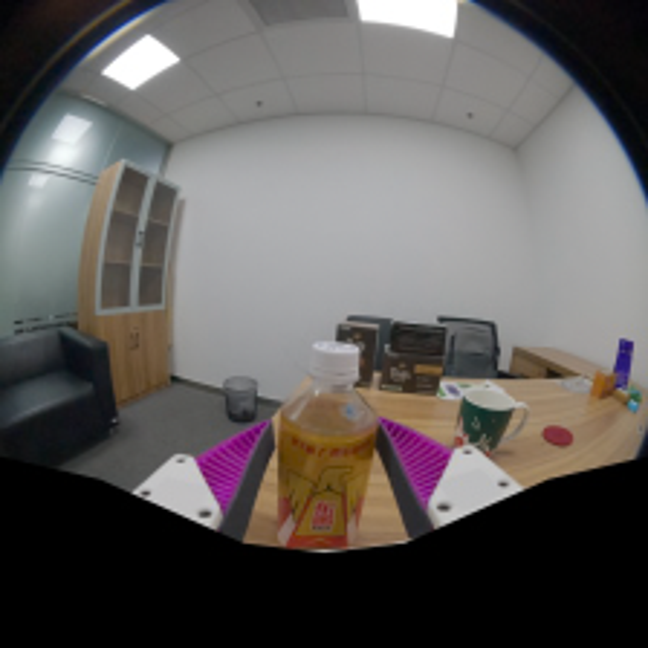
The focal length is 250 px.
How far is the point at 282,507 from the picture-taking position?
0.445 ft

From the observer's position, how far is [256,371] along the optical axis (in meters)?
1.911

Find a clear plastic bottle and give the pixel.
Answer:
(328, 458)

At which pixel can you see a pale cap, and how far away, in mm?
(334, 368), 133 mm

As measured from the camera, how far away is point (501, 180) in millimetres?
1462

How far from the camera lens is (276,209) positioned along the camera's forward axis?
173.8 centimetres

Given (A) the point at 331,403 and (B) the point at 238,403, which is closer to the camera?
(A) the point at 331,403

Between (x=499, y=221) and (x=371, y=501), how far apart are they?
209.9 cm

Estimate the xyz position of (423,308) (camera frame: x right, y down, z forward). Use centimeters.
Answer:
(68.8, -10.2, 168.1)

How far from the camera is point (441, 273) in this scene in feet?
5.368

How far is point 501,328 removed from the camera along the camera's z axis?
63.01 inches

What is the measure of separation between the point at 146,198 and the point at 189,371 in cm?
153.3

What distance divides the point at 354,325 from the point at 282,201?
59.70 inches

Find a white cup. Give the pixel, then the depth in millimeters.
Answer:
(487, 418), 255 millimeters

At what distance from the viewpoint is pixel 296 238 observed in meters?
1.747

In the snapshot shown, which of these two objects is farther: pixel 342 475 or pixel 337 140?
pixel 337 140

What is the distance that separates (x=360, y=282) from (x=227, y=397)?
1255 mm

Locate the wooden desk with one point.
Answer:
(580, 435)

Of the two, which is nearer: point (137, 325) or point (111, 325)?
point (111, 325)

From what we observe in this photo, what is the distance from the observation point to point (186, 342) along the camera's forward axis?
198.1cm

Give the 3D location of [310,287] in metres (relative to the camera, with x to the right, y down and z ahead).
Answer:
(-0.103, -0.246, 1.775)
